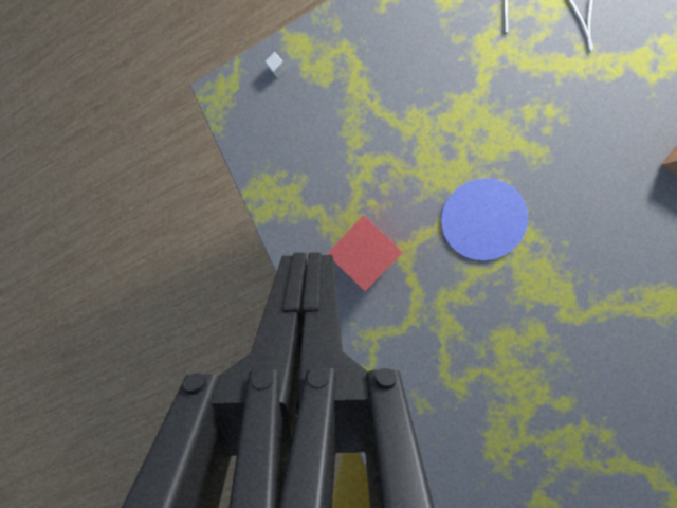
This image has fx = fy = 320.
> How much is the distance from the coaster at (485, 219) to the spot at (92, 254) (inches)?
57.4 inches
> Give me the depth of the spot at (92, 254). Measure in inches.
49.8 inches
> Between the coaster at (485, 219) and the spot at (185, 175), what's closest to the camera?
the coaster at (485, 219)
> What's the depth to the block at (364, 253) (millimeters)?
360 millimeters
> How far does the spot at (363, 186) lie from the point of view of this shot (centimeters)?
41.7 centimeters
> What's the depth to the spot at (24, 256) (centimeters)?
131.4 centimeters
